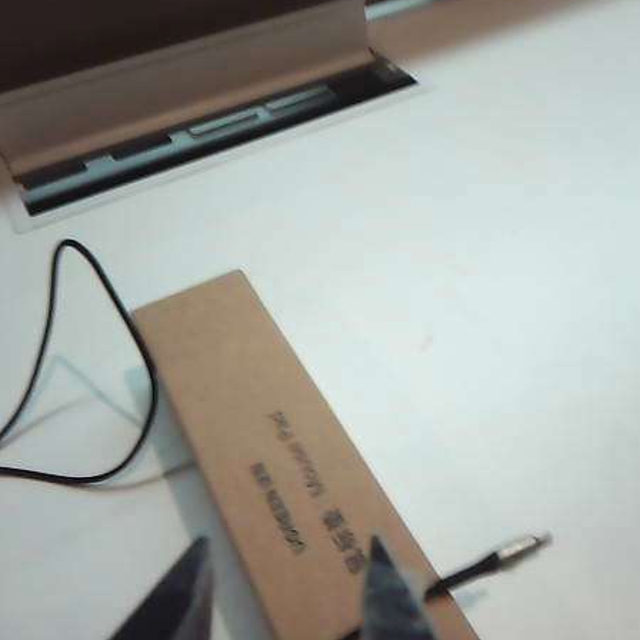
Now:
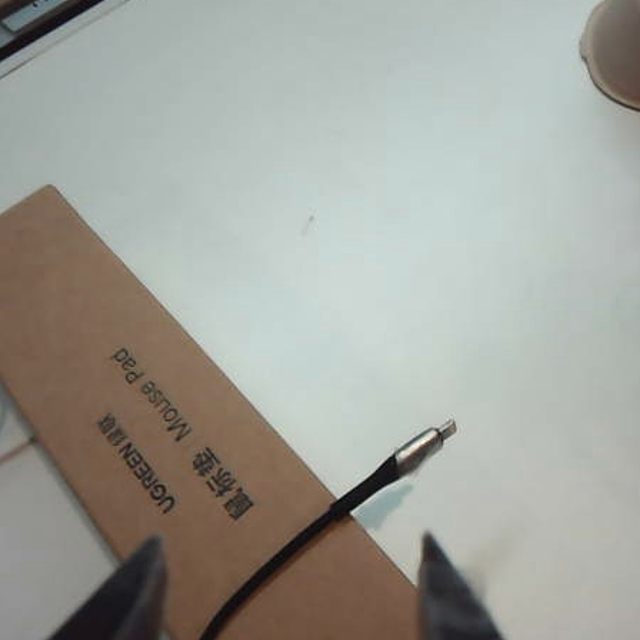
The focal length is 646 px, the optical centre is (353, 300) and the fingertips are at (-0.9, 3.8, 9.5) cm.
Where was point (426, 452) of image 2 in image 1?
[523, 554]
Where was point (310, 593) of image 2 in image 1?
out of view
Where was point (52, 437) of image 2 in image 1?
[211, 470]
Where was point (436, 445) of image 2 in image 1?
[533, 551]
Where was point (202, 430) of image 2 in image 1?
[334, 493]
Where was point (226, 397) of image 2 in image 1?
[358, 471]
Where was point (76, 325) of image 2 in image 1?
[245, 383]
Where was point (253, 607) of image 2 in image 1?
out of view
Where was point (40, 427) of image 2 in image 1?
[203, 459]
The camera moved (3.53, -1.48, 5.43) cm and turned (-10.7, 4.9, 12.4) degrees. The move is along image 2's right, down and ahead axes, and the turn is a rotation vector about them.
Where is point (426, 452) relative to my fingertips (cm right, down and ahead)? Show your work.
Same point in image 1: (523, 554)
Lens distortion: small
With the camera's turn undone = (523, 554) rotated by (10.7, -4.9, -12.4) degrees = (493, 387)
Parallax in x = 493 − 426 = 67 px
Pixels from centre = 493 − 353 = 140 px
Depth = (focal length × move right − pixels from centre × move ahead) ÷ parallax = (646 × 3.53 − 140 × 5.43) ÷ 67 = (2280.38 − 760.2) ÷ 67 = 1520.18 ÷ 67 = 22.7 cm
Right of the camera = (x − centre x) × depth ÷ focal length = (426 − 353) × 22.7 ÷ 646 = 2.6 cm
Down from the camera = (y − centre y) × depth ÷ focal length = (452 − 300) × 22.7 ÷ 646 = 5.3 cm
Offset = (right, down, depth) − fingertips = (2.6, 5.3, 22.7) − (-0.9, 3.8, 9.5) = (3.5, 1.5, 13.2) cm
Between the fingers? no
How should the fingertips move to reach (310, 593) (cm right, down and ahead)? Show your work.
Same point in image 1: out of view, so can't triangulate
Depth by eye ≈ 20.5 cm
Right of the camera = (x − centre x) × depth ÷ focal length = (310 − 353) × 20.5 ÷ 646 = -1.4 cm
Down from the camera = (y − centre y) × depth ÷ focal length = (593 − 300) × 20.5 ÷ 646 = 9.3 cm
Offset = (right, down, depth) − fingertips = (-1.4, 9.3, 20.5) − (-0.9, 3.8, 9.5) = (-0.5, 5.5, 11.0) cm
Between the fingers? no
